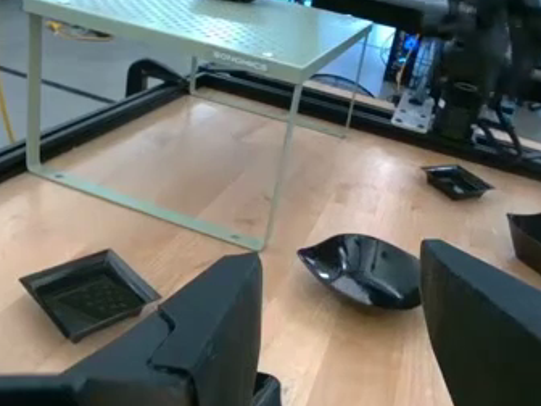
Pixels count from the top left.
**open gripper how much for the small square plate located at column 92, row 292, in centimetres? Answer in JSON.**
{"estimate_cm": 6}

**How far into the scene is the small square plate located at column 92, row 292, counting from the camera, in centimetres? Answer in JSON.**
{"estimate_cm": 33}

